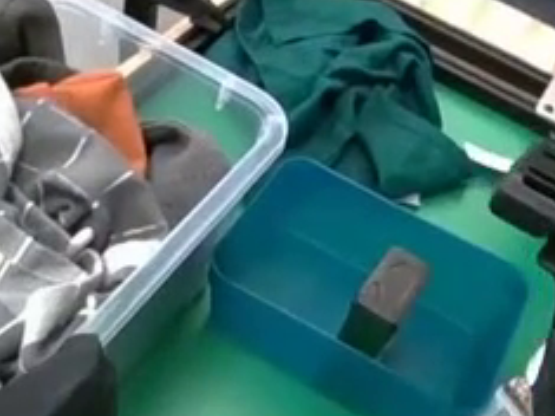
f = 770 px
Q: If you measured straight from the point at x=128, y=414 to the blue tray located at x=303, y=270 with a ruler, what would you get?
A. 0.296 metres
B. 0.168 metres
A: B.
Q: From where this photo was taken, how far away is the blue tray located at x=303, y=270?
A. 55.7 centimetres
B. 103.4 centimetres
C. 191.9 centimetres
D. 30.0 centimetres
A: A.
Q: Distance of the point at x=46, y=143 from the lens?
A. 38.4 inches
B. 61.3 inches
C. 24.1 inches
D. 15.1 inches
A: D.
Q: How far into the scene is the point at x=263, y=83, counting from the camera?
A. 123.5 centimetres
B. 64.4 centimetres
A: B.
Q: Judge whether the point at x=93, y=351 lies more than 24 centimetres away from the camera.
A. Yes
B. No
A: B.
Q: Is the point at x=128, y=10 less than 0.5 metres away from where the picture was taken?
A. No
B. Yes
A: A.
